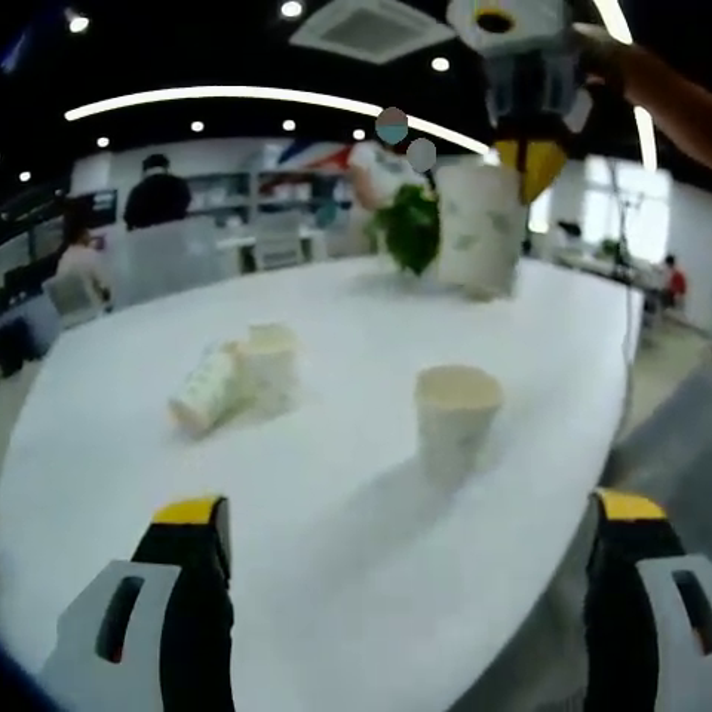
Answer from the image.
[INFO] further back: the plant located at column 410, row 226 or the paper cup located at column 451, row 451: the plant
